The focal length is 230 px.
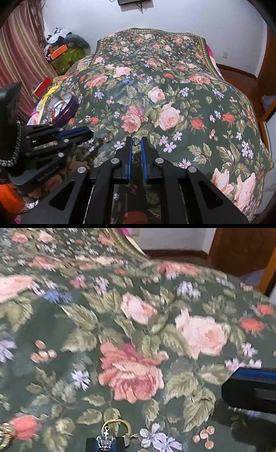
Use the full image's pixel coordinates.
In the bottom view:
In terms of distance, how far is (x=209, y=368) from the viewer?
168mm

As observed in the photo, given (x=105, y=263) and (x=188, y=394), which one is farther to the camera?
(x=105, y=263)

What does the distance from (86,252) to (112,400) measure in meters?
0.516

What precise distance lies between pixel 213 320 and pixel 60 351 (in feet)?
0.431

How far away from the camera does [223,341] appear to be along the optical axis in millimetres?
180

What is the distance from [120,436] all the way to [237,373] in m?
0.084

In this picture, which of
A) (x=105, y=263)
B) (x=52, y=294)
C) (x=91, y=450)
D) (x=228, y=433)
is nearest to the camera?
(x=91, y=450)

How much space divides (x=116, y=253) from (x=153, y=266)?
354 mm

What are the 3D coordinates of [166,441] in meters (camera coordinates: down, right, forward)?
(0.066, 0.020, 0.139)

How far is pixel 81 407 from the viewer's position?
0.490 feet

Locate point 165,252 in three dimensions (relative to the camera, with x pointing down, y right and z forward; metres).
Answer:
(-0.824, 0.268, 2.019)

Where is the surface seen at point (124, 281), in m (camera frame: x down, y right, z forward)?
(-0.062, -0.013, 0.236)

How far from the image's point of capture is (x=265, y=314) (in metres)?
0.213

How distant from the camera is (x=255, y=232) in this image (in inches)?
63.52

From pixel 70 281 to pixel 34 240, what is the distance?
40.9 centimetres

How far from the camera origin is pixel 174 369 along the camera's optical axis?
0.173 metres

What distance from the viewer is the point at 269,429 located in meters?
0.122

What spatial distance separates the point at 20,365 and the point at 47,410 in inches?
1.51

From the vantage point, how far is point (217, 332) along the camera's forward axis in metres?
0.186

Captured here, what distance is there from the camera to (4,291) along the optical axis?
0.201 m

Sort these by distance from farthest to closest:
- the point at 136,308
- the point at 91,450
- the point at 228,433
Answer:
the point at 136,308, the point at 228,433, the point at 91,450

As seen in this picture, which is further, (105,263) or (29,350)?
(105,263)

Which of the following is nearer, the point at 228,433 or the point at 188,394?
the point at 228,433
